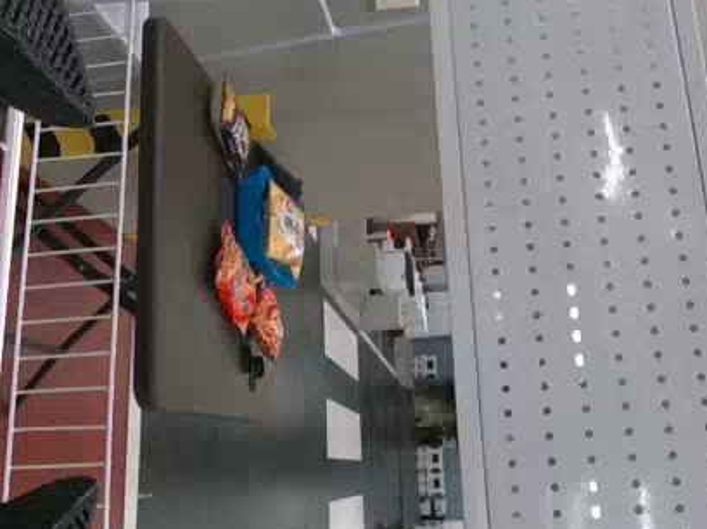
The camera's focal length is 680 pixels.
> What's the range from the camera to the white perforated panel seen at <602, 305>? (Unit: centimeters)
about 44.0 cm
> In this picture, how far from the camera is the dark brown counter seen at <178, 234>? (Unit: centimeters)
about 133.9 cm
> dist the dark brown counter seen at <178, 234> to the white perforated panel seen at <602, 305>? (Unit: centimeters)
about 103.3 cm
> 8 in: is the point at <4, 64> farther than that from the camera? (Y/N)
N
